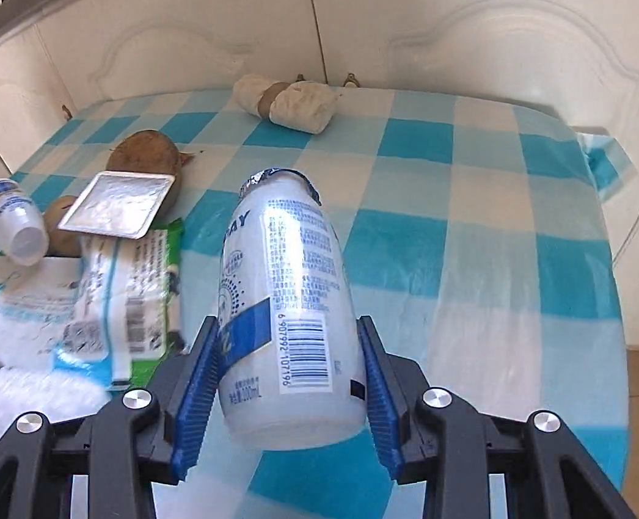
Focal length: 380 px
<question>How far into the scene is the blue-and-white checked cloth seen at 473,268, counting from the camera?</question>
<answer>Approximately 18.7 centimetres.</answer>
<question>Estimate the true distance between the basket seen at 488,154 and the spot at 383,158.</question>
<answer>I can't spot any basket.</answer>
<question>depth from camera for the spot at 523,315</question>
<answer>The spot at 523,315 sits about 16.4 centimetres away.</answer>
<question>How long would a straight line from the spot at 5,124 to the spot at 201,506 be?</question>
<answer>81.3 centimetres</answer>
